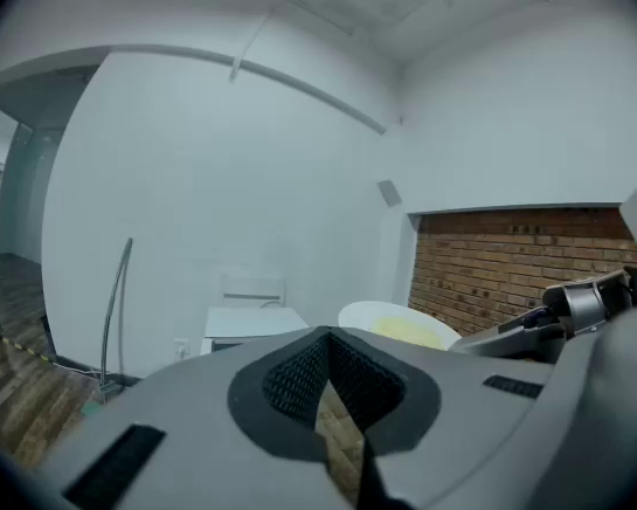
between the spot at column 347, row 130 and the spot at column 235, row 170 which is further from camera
The spot at column 347, row 130, it's more distant.

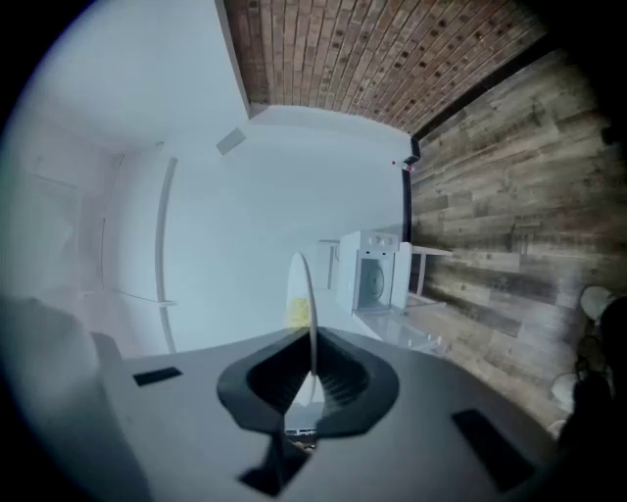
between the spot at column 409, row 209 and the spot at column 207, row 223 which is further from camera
The spot at column 409, row 209, it's more distant.

